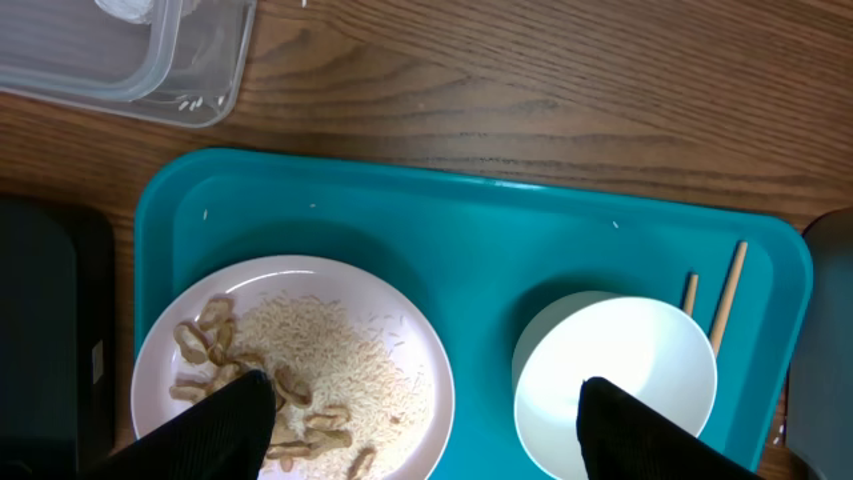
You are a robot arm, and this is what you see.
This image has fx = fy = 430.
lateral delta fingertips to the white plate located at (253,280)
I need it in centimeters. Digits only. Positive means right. -10.1
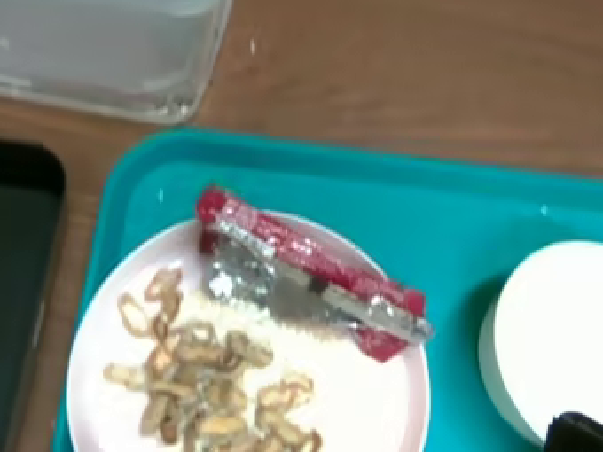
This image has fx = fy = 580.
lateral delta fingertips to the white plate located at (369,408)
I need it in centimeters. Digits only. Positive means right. 5.3
